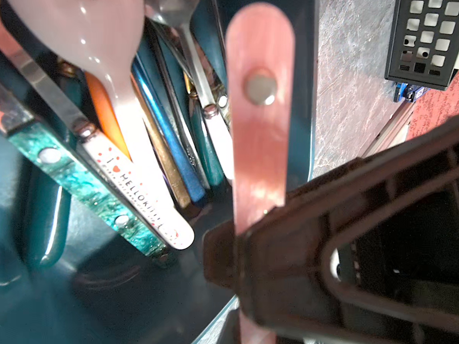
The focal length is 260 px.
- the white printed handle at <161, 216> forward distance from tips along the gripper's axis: 54 mm.
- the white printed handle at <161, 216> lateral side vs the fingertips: Left.
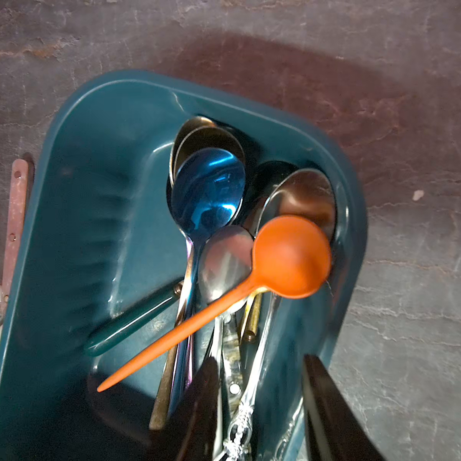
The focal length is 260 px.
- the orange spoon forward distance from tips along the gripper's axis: 28 mm.
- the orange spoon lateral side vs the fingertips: Right.
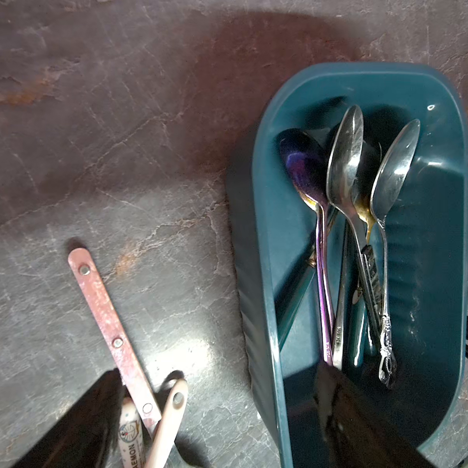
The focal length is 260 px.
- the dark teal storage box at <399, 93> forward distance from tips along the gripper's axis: 123 mm.
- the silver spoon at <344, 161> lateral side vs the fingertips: Right.
